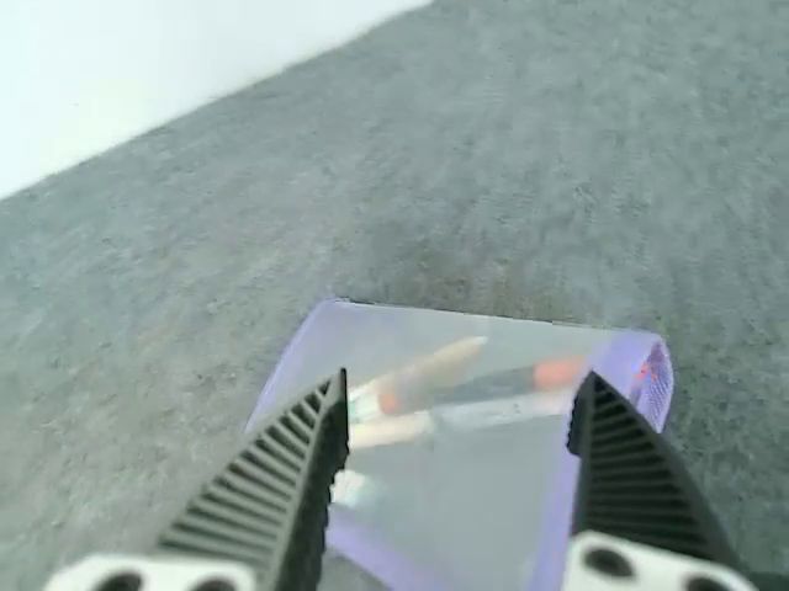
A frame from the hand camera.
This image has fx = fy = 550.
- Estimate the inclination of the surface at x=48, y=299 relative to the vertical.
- About 90°.
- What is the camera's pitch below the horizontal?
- About 64°.
